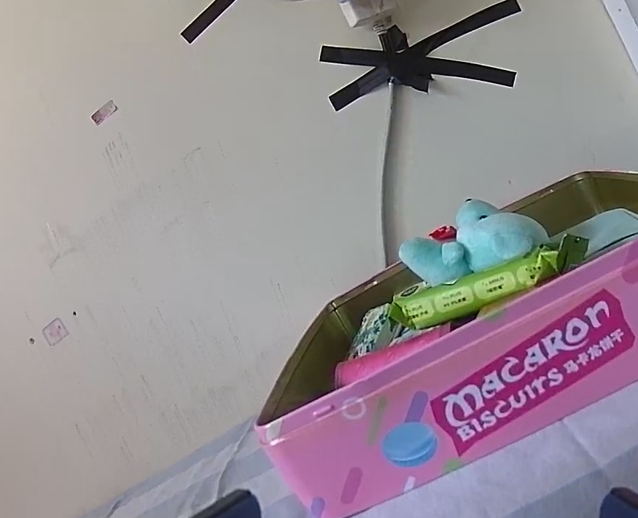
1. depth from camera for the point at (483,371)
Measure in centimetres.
25 cm from the camera.
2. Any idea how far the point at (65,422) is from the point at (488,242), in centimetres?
Just about 56 cm.
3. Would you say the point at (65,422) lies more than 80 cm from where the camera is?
No
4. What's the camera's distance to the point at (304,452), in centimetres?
Somewhere near 28 cm.
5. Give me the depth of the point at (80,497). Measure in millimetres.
Looks like 640 mm.
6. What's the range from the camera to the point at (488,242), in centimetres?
Its depth is about 37 cm.
